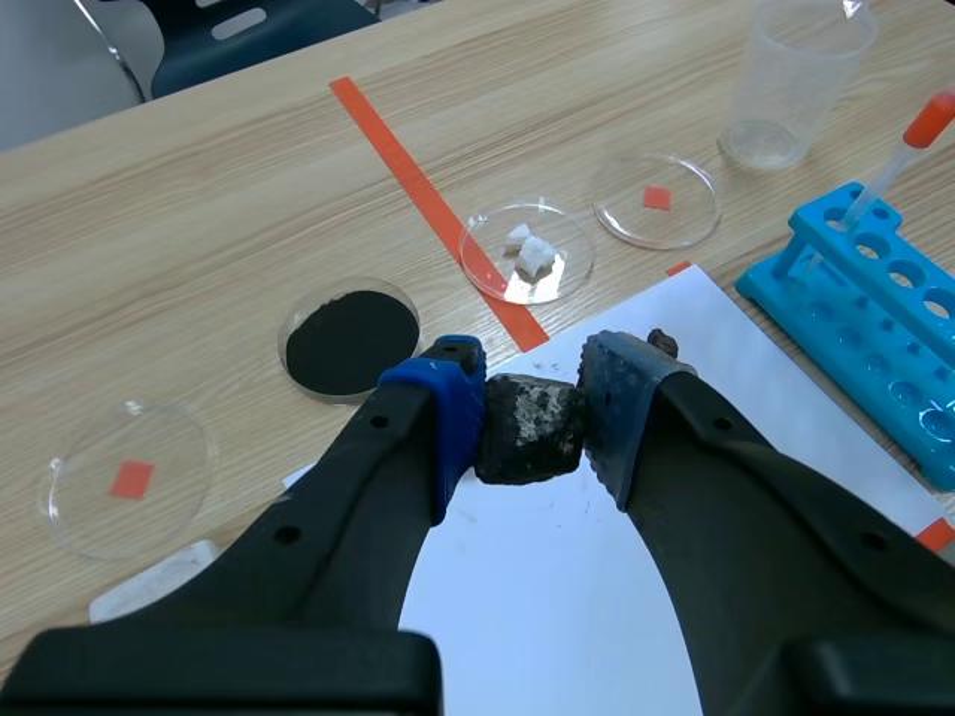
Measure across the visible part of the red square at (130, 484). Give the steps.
Physical size ≈ 2.0 cm
Edges: (126, 497), (139, 462)
Size in the image = √((139 - 126)² + (497 - 462)²) = 37 px
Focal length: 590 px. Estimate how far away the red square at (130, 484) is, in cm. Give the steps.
Distance from the camera = focal length · physical size / size in the image = 590 · 2.0 / 37 = 31.9 cm
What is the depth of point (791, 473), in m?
0.085
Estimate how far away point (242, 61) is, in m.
1.048
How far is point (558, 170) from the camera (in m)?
0.451
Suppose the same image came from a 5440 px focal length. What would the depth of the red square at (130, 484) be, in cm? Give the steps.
Distance from the camera = focal length · physical size / size in the image = 5440 · 2.0 / 37 = 294.1 cm
